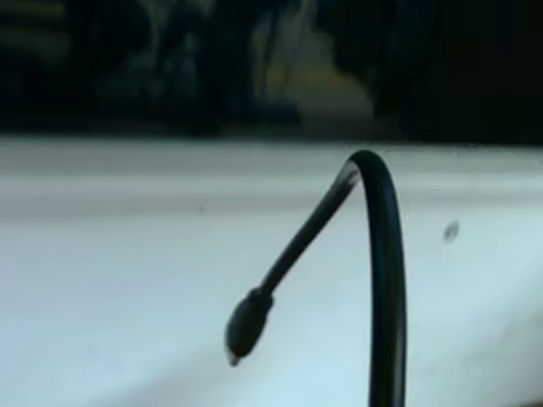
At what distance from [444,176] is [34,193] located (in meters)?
0.335

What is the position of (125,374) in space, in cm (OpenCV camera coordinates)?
(-12.5, 15.0, 57.2)

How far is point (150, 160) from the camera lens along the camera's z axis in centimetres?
50.1

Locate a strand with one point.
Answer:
(390,316)

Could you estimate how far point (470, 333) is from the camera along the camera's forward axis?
70.1cm

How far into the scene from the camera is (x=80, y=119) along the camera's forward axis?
0.517 metres

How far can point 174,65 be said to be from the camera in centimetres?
51.1

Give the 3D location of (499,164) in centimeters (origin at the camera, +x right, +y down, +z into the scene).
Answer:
(22.8, -4.0, 61.2)

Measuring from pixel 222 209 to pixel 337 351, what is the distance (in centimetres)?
22.8

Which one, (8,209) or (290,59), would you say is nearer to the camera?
(8,209)

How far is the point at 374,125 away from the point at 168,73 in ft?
0.621

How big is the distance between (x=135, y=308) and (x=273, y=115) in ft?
0.641

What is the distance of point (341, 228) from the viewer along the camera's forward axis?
546 millimetres

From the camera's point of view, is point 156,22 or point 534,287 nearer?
point 156,22

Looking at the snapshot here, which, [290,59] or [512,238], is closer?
[290,59]

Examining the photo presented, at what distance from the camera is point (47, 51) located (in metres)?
0.485

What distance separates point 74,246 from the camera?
48.3cm

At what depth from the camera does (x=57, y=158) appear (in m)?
0.479
